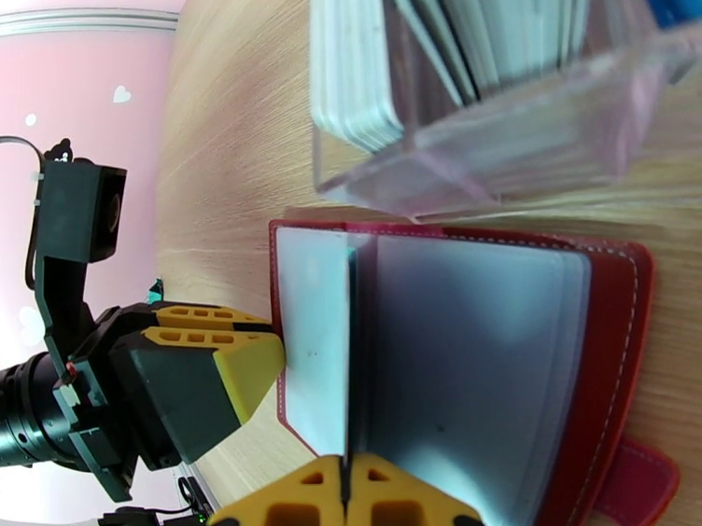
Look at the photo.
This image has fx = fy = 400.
**how far do I still have to push forward to be even with the VIP card at pixel 318,338
Report lengths in metres.**
0.066 metres

**In this image, is the card holder at pixel 609,356 less than 0.043 metres from the tips of the fingers?**
no

**Lateral offset, tool tip to the VIP card at pixel 318,338? Report lengths in metres.**
0.011 metres to the left

